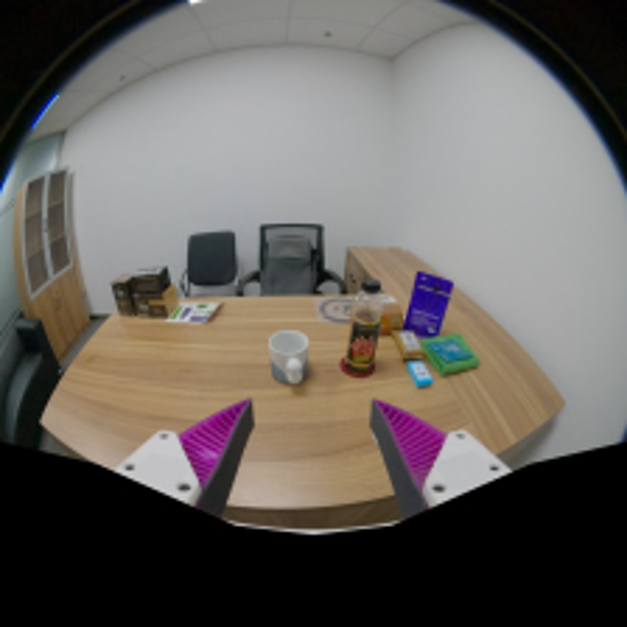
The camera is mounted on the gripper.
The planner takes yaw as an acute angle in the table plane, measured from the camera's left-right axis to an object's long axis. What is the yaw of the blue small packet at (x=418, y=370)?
90°.

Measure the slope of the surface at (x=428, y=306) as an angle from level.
80°.

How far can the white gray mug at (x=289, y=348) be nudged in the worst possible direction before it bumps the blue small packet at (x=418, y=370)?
10.2 inches.

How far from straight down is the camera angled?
60°.

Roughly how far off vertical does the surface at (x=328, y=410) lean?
90°.

